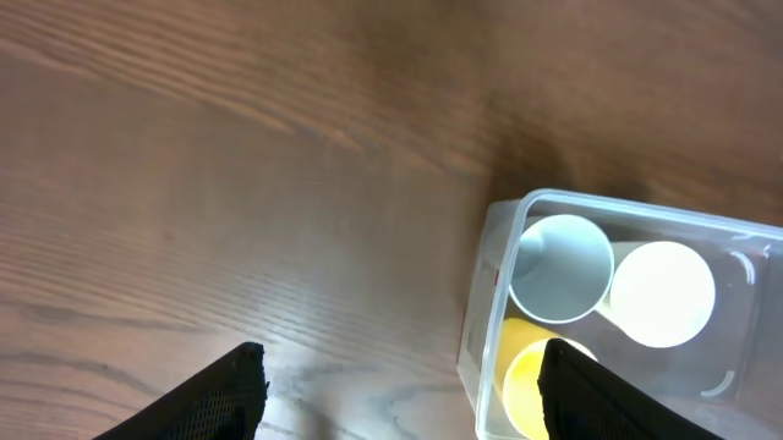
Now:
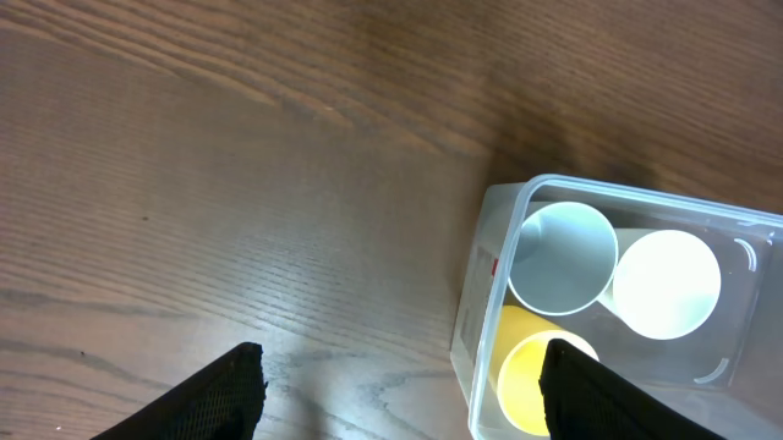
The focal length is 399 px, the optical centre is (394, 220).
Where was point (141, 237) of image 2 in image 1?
[164, 255]
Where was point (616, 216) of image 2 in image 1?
[611, 230]
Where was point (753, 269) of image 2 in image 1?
[751, 282]
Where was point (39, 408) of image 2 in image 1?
[63, 421]
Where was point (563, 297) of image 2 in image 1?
[562, 306]
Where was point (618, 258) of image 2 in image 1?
[614, 269]
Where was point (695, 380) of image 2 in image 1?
[702, 393]
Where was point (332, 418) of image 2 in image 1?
[342, 432]
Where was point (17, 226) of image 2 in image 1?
[52, 246]
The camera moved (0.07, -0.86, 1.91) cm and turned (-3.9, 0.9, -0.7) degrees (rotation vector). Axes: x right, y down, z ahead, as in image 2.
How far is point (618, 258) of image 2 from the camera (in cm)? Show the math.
Match in image 1: (614, 269)
Lens distortion: small
With the camera's turn undone = (614, 269) rotated by (3.9, -0.9, 0.7) degrees = (604, 244)
Parallax in x = 604 - 618 = -14 px
Pixels from centre = 604 - 394 = 210 px
Depth = (focal length * move right - pixels from centre * move ahead) / parallax = (399 * 0.07 - 210 * 1.91) / (-14) = (27.93 - 401.1) / (-14) = -373.17 / (-14) = 26.7 cm
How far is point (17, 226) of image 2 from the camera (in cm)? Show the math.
Match in image 1: (52, 246)
Lens distortion: small
With the camera's turn undone = (52, 246) rotated by (3.9, -0.9, 0.7) degrees = (41, 215)
Parallax in x = 41 - 17 = 24 px
Pixels from centre = 41 - 394 = -353 px
Depth = (focal length * move right - pixels from centre * move ahead) / parallax = (399 * 0.07 - (-353) * 1.91) / 24 = (27.93 - (-674.23)) / 24 = 702.16 / 24 = 29.3 cm
